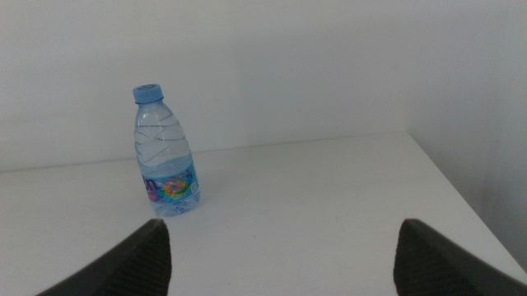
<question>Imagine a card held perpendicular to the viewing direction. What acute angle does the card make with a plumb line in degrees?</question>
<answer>25</answer>
